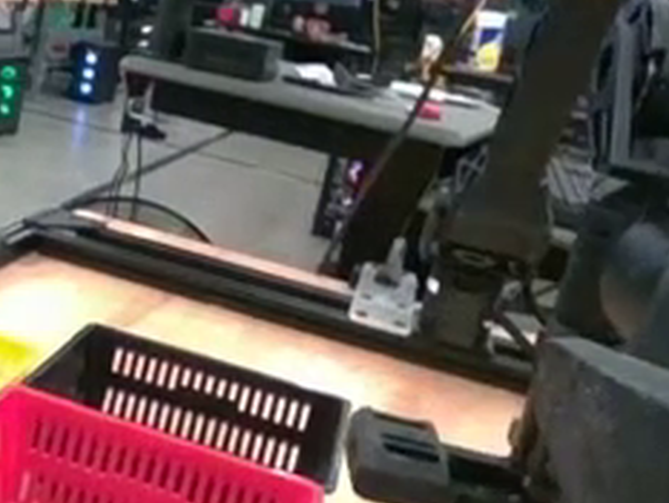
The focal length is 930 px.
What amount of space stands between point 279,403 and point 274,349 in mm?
202

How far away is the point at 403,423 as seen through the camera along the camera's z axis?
1.291 ft

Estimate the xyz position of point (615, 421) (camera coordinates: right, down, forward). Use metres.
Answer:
(0.026, 0.016, 0.100)

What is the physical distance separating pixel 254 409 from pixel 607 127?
25.4 cm

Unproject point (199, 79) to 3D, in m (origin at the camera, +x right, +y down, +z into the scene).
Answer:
(-0.177, -0.225, 1.200)

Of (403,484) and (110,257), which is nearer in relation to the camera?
(403,484)

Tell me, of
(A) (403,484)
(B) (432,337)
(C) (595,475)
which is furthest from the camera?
(B) (432,337)

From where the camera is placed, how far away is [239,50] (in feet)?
3.976

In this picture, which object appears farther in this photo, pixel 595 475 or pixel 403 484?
pixel 403 484

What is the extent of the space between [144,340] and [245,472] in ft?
0.449

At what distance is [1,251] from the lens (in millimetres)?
728

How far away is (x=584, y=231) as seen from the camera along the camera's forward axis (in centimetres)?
37.9

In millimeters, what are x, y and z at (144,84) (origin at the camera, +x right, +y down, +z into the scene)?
(-256, -225, 1229)

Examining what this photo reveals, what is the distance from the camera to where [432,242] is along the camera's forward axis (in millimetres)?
774

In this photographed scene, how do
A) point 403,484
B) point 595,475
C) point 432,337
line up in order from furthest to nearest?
1. point 432,337
2. point 403,484
3. point 595,475

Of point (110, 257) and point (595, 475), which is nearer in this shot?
point (595, 475)

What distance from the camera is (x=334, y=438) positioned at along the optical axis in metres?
0.496

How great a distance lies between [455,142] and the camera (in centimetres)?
114.6

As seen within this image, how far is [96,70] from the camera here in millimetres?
4677

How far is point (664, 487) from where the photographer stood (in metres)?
0.094

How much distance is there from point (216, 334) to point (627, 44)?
0.426 meters

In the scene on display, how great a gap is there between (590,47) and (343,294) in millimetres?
312

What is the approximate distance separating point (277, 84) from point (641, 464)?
117.0 centimetres
